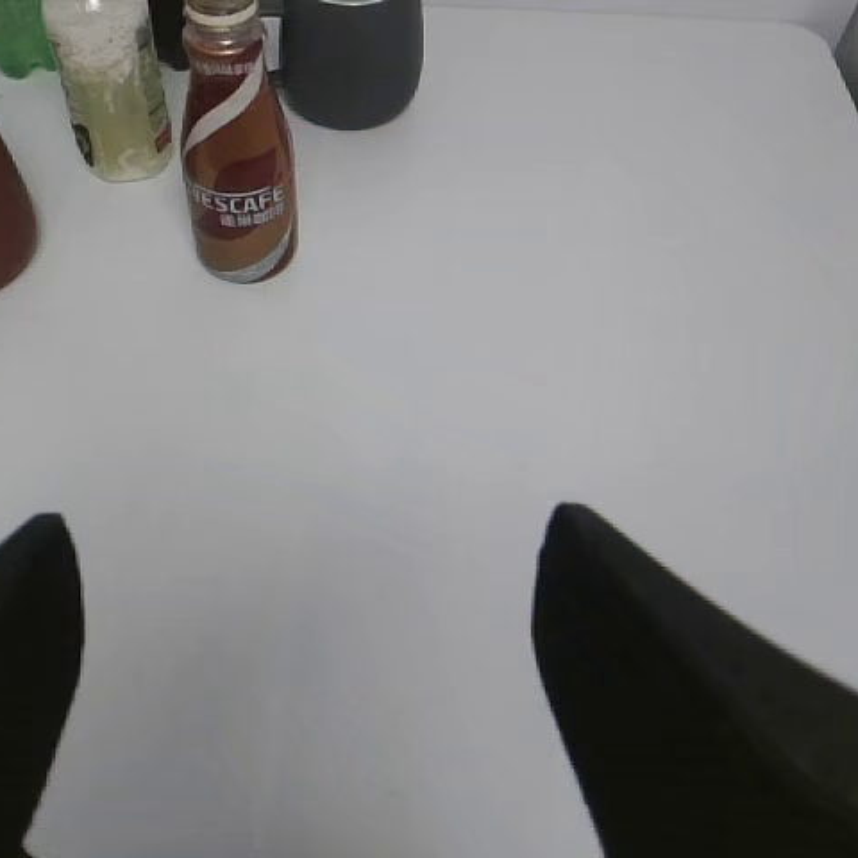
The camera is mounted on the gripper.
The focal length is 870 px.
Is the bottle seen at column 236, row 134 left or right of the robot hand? Left
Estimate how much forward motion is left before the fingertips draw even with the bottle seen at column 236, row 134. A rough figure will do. 32 centimeters
